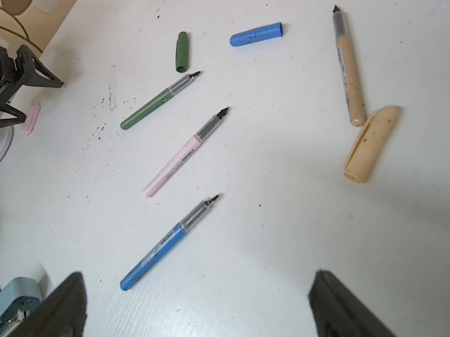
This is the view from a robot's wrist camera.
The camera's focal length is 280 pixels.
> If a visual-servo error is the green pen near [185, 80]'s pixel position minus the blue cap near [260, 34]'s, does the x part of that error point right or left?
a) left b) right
a)
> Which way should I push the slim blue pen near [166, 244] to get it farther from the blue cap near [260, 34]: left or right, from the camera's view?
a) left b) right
a)
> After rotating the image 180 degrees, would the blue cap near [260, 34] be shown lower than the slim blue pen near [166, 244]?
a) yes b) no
a)
